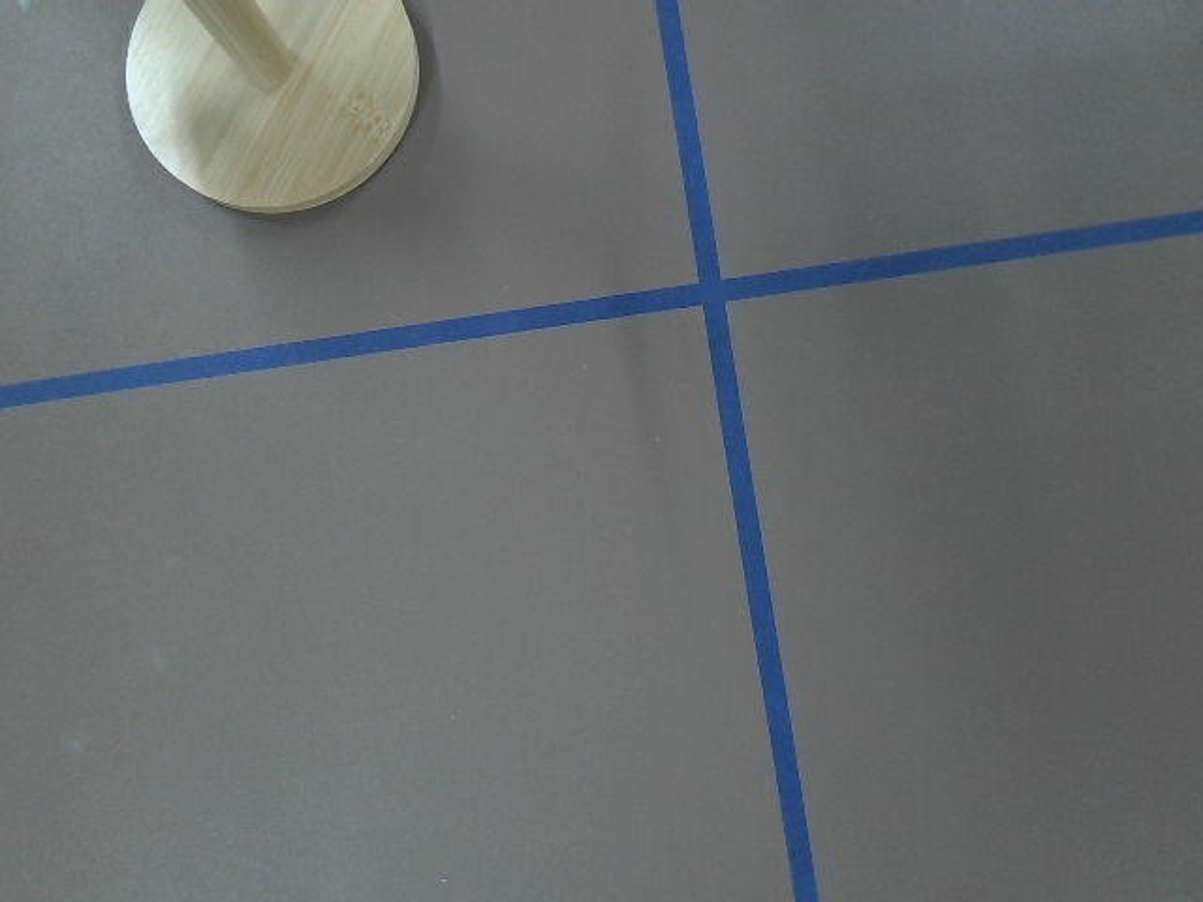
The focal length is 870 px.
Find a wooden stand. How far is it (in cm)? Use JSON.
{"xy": [271, 102], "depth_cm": 37.6}
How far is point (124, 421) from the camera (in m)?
0.384
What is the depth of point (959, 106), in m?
0.388
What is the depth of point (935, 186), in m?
0.386
